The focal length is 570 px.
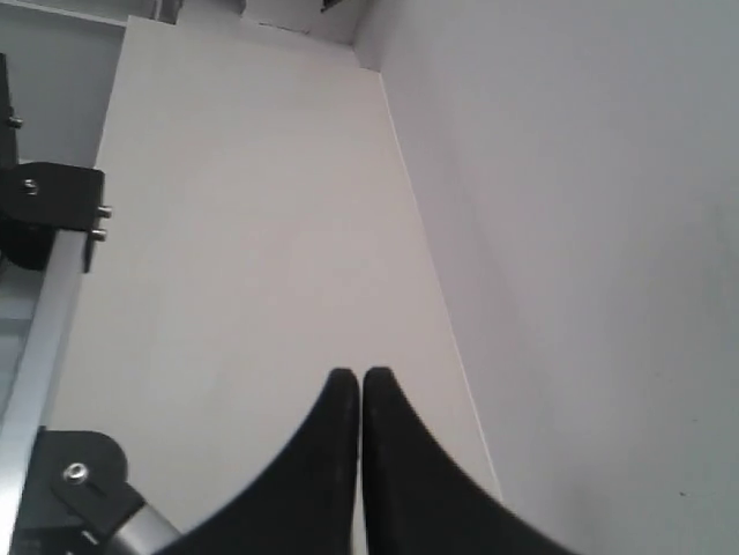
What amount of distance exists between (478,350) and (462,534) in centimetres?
71.3

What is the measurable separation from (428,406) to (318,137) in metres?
0.472

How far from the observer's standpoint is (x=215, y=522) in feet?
0.207

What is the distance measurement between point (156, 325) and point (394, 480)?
1.989 ft

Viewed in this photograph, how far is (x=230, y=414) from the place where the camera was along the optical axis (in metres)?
0.600

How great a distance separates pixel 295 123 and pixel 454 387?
49.3 centimetres

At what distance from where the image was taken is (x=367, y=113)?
40.44 inches

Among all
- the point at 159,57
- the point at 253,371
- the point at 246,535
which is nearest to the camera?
the point at 246,535

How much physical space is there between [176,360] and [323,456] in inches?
22.72

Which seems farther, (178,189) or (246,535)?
(178,189)

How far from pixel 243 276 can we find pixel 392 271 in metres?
0.216

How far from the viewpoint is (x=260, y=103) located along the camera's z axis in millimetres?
931

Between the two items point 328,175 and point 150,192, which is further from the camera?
point 328,175

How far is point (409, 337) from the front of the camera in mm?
754

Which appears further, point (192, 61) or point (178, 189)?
point (192, 61)

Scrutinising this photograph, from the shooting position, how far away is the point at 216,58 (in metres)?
0.958

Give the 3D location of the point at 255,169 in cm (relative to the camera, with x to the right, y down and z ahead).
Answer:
(-16.5, -12.1, 83.8)

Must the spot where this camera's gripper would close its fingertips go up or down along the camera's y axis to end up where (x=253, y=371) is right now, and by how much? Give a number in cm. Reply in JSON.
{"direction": "down", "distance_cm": 10.2}

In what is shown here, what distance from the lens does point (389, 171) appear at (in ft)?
3.119

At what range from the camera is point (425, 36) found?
3.193 feet

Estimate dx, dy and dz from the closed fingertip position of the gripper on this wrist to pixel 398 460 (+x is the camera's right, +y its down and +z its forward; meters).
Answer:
(0.005, -0.003, -0.040)

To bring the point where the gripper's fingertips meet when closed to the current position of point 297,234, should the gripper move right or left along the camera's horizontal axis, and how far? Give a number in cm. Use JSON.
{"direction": "left", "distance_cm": 9.8}

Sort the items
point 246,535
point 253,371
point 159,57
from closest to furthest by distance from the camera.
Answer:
1. point 246,535
2. point 253,371
3. point 159,57

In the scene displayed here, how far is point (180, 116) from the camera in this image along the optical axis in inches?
33.22

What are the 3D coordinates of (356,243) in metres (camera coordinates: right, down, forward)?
(-0.017, -0.013, 0.821)

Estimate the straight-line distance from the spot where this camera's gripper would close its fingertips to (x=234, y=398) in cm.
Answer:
52.8

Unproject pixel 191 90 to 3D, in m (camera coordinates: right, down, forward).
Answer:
(-0.274, -0.249, 0.886)
